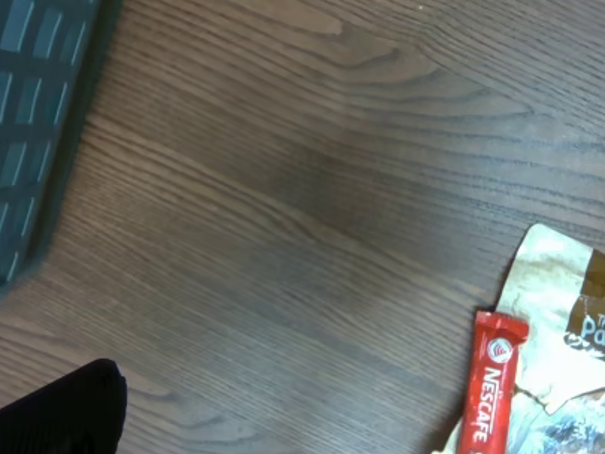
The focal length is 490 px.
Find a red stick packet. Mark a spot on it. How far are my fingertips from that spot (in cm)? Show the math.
Where the fingertips would meet: at (369, 388), depth ≈ 9.5 cm
Red stick packet: at (499, 329), depth ≈ 30.9 cm
Ahead = object depth − fingertip depth = 30.9 − 9.5 = 21.4 cm
Right of the fingertips ≈ 8.1 cm
Down from the fingertips ≈ 3.8 cm
Total distance = √(ahead² + right² + down²) = √(21.4² + 8.1² + 3.8²) = 23.2 cm
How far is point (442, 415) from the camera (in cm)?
33.8
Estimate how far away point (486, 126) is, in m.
0.310
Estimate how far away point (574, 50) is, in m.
0.301
